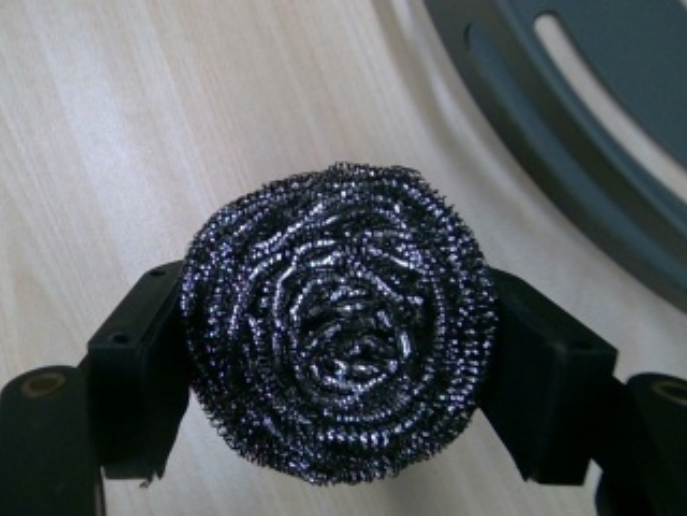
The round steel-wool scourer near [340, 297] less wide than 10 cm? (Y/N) Y
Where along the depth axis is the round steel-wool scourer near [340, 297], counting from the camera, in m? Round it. Estimated at 0.06 m.
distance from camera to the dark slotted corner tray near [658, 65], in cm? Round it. That's 14 cm.
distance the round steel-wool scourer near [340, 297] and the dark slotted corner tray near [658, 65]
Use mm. The distance is about 152 mm.
